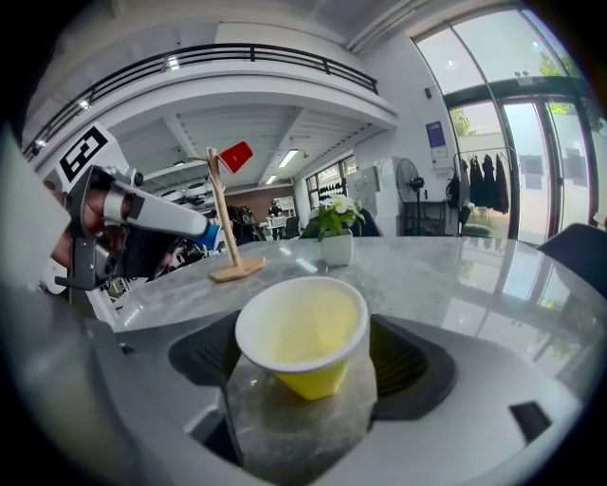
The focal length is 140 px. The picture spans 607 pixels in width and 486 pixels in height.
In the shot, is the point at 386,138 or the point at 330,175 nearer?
the point at 386,138

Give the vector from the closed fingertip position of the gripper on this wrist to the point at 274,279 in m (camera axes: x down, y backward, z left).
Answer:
(0.023, -0.186, 0.062)

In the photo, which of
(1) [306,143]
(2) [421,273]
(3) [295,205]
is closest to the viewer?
(2) [421,273]

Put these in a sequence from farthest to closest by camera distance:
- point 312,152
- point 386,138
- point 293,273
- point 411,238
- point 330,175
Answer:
point 330,175 > point 312,152 > point 386,138 > point 411,238 > point 293,273

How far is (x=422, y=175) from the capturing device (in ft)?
7.003

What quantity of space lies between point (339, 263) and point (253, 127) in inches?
124.27

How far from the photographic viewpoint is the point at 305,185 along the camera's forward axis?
5.085m

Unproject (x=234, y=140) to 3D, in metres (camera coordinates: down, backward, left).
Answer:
(-2.182, -2.452, 1.539)

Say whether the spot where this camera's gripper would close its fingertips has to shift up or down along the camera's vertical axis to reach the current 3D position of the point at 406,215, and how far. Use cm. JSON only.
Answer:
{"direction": "up", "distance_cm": 60.2}

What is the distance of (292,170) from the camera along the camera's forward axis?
510.4 centimetres

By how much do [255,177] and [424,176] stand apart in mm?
4848

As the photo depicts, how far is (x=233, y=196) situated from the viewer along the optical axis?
15.485 ft

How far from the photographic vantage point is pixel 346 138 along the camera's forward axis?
129.44 inches

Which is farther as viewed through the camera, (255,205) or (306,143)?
(255,205)

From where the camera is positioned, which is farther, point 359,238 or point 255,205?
point 255,205

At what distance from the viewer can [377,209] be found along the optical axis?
2.877 metres

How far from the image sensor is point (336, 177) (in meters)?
4.639

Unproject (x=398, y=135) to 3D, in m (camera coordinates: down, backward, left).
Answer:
(-2.257, -2.237, -1.907)

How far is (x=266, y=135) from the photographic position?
258.2 cm

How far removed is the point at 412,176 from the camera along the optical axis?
91.06 inches

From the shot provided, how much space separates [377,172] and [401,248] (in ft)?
10.213

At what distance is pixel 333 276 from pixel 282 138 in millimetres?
3369

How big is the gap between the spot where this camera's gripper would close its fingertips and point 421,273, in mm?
229

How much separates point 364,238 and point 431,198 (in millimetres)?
2830

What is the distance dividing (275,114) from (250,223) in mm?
1987

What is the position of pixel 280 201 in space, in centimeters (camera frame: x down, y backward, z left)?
(-156.2, -514.0, 100.3)

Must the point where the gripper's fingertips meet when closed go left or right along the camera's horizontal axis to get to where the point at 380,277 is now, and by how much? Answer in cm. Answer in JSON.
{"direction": "right", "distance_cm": 13.5}
